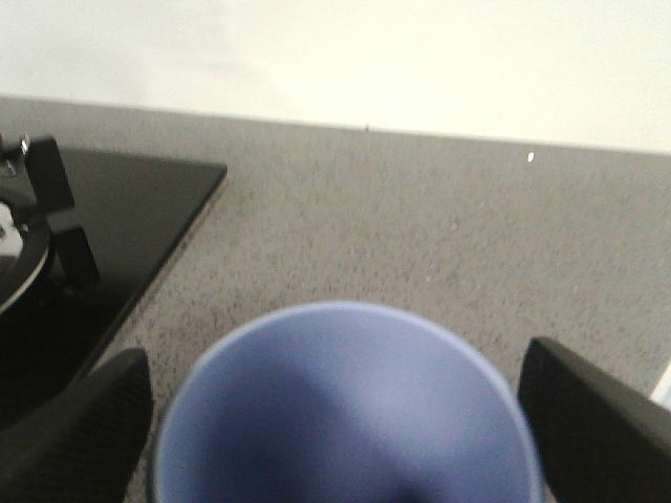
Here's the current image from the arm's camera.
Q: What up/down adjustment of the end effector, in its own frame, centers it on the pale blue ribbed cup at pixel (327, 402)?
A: 2.9 centimetres down
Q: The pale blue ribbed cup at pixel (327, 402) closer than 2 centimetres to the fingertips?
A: no
